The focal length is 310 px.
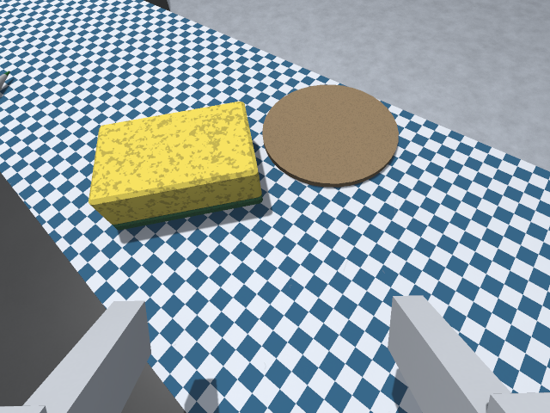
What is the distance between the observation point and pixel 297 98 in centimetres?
22.6

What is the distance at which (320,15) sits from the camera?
166.9 centimetres

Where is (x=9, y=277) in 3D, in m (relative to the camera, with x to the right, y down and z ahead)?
(-0.145, 0.039, 0.171)

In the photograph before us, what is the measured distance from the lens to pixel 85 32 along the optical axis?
296 mm

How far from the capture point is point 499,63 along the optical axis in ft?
4.561

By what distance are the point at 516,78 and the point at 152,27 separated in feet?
5.233

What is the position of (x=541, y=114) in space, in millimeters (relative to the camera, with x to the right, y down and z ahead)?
(1046, -362, 1221)

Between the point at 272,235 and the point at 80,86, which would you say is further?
the point at 80,86

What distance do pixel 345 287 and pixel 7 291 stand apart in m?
0.179

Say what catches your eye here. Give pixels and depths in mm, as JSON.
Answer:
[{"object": "sponge", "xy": [174, 166], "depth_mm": 164}, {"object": "coaster", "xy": [330, 135], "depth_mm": 206}]

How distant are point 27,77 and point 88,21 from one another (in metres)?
0.088

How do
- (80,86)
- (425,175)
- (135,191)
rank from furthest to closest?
(80,86)
(425,175)
(135,191)

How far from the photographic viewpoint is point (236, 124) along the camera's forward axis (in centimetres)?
17.8

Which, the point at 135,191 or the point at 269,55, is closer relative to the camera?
the point at 135,191

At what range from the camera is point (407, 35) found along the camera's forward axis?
5.034 ft

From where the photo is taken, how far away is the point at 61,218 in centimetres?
18.9

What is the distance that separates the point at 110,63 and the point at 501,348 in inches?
13.08

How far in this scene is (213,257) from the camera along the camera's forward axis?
170mm
